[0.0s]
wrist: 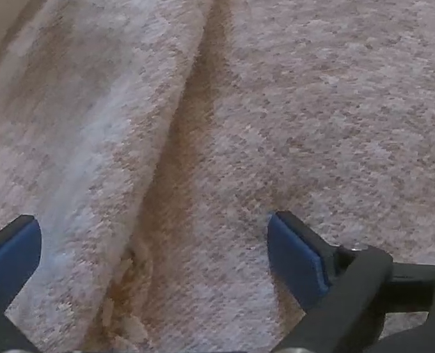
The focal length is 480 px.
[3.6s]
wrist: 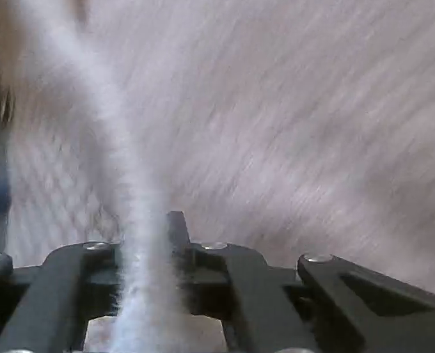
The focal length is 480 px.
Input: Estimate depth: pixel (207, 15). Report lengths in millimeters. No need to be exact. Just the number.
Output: 272
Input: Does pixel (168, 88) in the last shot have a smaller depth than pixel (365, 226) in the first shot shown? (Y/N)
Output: N.
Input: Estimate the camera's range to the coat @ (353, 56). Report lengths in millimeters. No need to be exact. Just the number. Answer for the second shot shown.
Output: 205
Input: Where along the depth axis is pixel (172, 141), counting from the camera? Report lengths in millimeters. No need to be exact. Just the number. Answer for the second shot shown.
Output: 261
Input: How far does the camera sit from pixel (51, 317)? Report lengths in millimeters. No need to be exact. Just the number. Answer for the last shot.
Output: 71
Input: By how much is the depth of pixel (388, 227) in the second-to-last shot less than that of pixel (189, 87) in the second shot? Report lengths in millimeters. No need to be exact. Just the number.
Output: 101
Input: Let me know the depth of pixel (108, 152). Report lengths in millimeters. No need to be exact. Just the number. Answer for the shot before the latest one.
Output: 184
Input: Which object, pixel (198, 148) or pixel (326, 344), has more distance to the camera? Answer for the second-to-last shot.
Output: pixel (198, 148)
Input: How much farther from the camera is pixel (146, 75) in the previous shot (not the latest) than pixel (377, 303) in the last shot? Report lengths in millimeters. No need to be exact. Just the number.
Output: 116
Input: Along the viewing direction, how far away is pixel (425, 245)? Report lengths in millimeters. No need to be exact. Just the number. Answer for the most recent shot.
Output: 164
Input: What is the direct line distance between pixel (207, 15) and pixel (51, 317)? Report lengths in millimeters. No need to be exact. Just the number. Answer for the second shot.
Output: 234
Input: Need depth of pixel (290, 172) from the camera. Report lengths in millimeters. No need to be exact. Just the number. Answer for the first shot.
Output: 184
